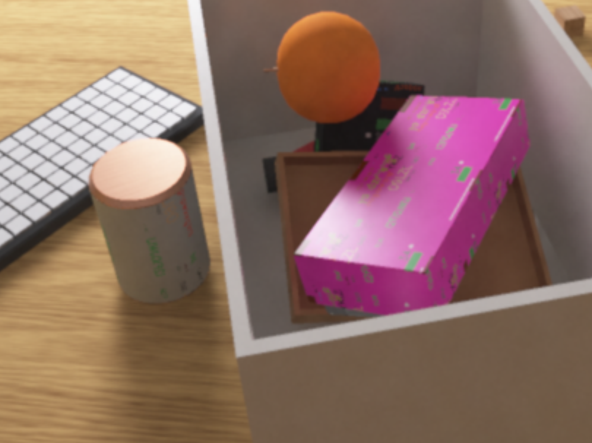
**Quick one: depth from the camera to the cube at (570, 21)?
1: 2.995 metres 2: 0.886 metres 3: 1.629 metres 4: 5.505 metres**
2

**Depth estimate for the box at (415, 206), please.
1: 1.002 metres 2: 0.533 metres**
2

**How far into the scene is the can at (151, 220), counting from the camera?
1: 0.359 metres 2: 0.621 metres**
2

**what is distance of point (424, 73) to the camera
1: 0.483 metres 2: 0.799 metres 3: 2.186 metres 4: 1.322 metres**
2

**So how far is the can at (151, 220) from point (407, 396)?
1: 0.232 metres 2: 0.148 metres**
1

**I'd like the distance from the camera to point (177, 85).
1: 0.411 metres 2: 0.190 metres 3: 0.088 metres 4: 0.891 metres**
4

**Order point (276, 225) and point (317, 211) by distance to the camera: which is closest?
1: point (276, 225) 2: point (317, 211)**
2

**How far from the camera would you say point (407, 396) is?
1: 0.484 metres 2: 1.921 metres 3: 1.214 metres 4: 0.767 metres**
1

